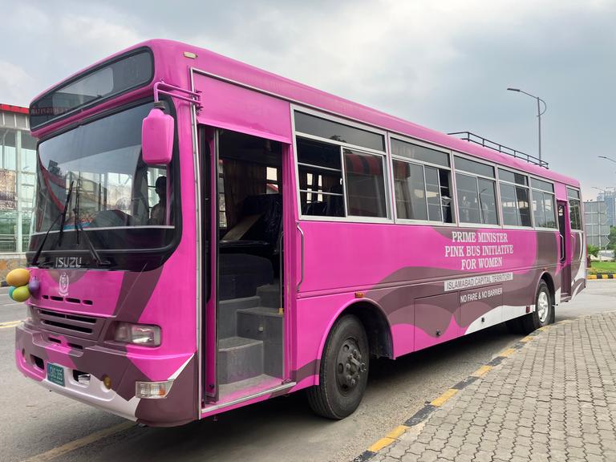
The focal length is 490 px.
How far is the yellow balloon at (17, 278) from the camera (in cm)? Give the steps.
Edges: (5, 277), (30, 277)
True span ≈ 20.8 cm
Span in the image = 30 - 5 = 25 px
Depth = focal length * true span / span in the image = 490 * 20.8 / 25 = 407.7 cm
